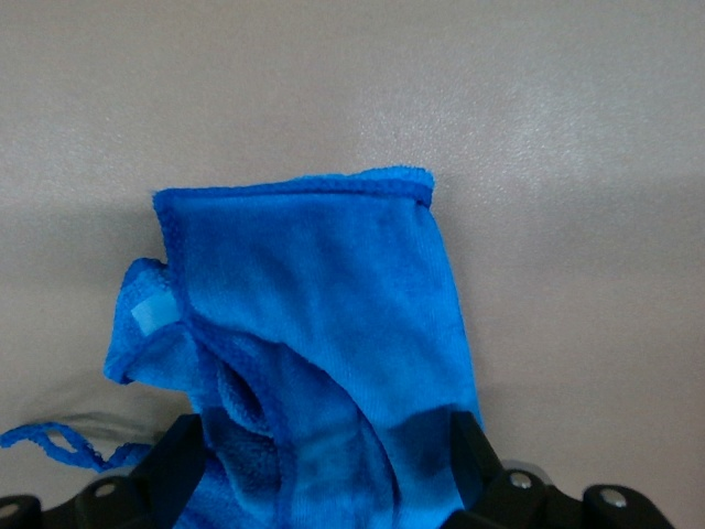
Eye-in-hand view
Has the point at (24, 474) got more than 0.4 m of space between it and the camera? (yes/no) no
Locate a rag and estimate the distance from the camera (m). (320, 331), 0.138 m
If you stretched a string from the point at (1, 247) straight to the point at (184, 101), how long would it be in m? Roughly 0.091 m.
